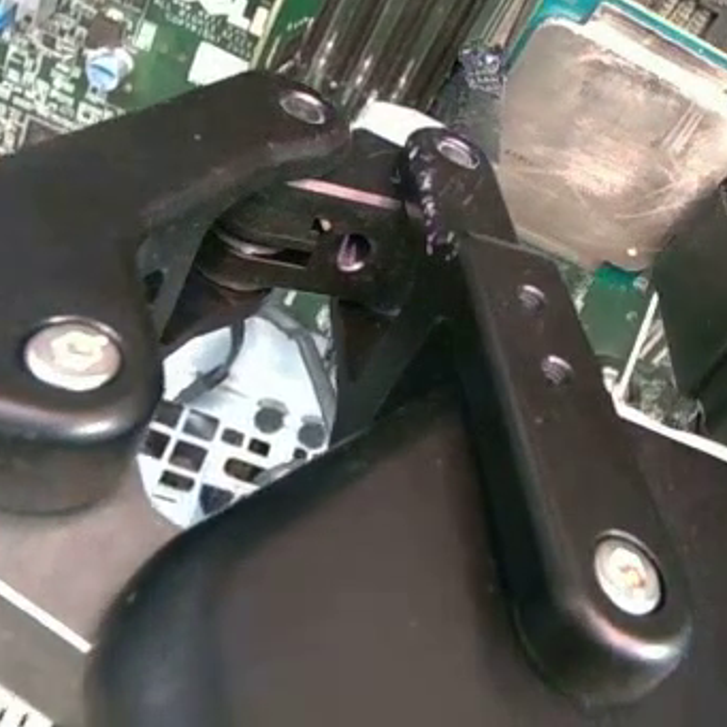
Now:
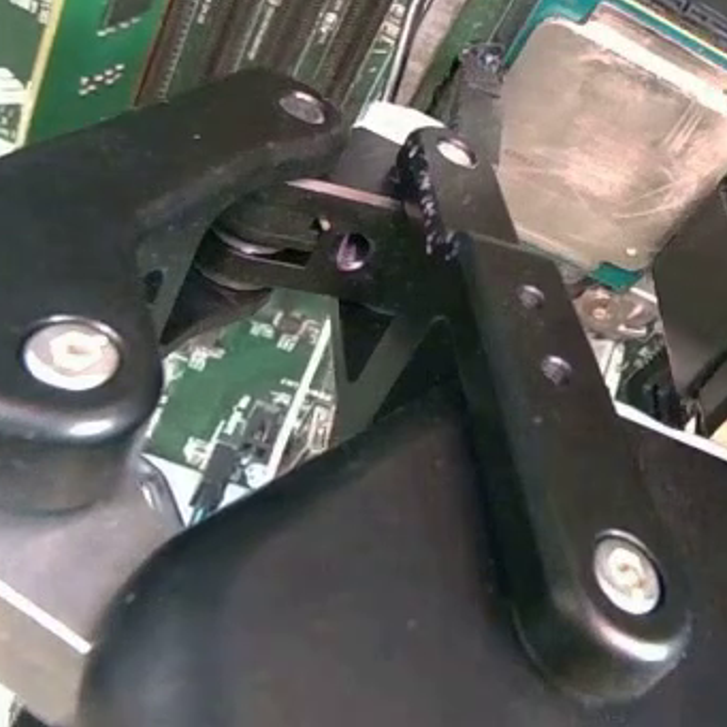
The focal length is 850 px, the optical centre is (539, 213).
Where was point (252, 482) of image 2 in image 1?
hidden
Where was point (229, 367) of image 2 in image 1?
hidden
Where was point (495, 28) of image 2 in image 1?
out of view
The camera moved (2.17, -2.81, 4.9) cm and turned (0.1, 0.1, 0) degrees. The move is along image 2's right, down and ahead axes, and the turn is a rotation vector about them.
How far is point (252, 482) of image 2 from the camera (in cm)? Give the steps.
Same point in image 1: hidden, so can't triangulate
Depth ≈ 22.2 cm
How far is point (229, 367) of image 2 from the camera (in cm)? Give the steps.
Same point in image 1: hidden, so can't triangulate
Depth ≈ 20.0 cm
